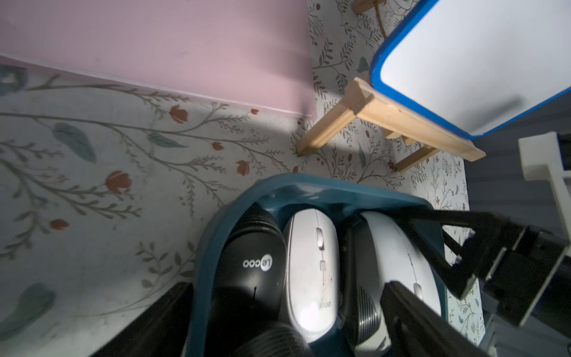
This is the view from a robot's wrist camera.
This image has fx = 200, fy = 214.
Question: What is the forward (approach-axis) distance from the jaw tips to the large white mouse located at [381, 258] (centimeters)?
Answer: approximately 4.6 cm

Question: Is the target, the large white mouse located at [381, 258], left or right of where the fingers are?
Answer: right

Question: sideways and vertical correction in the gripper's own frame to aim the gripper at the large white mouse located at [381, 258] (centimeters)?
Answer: right: 7.3 cm / down: 3.0 cm

